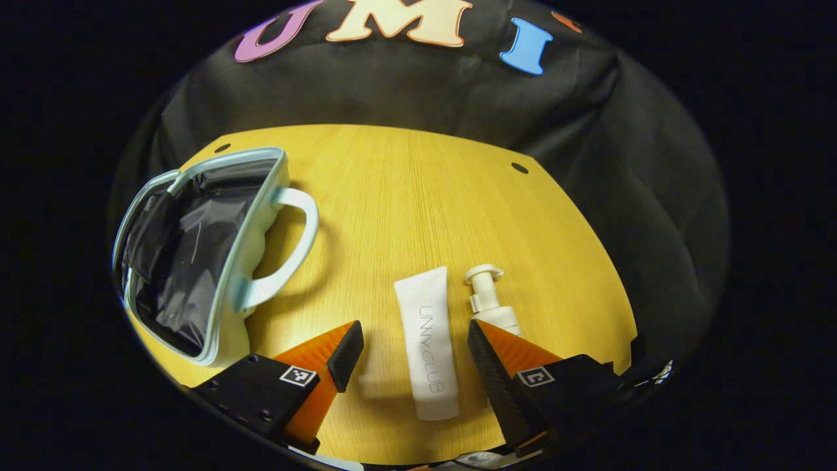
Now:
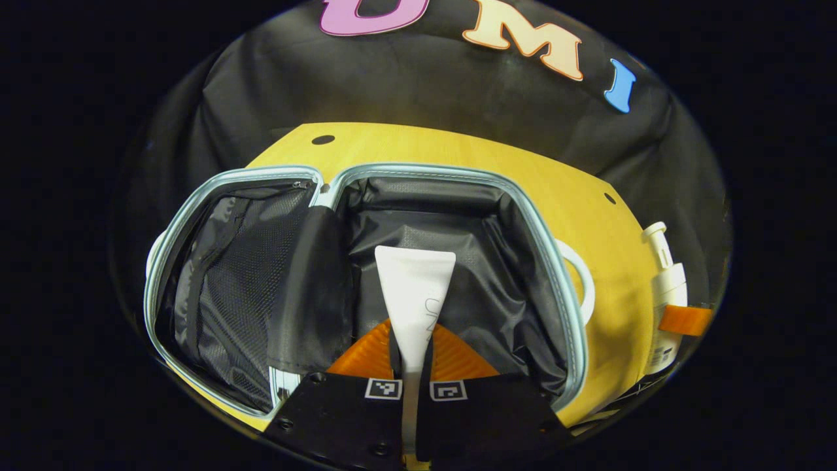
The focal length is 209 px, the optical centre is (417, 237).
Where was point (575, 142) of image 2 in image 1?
[469, 114]
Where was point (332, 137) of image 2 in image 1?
[229, 145]
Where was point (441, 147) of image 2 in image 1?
[304, 138]
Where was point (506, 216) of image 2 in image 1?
hidden
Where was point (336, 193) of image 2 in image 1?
[181, 184]
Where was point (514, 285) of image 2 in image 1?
hidden
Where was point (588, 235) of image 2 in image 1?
[437, 200]
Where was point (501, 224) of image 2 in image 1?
hidden
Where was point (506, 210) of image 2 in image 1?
hidden
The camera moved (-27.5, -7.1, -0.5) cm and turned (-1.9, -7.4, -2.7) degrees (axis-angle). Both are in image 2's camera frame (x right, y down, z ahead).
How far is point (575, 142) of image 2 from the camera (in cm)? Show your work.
Same point in image 1: (469, 114)
Lens distortion: too large to triangulate
Depth by eye ≈ 48.2 cm
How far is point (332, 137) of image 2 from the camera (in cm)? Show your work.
Same point in image 1: (229, 145)
Lens distortion: too large to triangulate
Depth by eye ≈ 43.1 cm
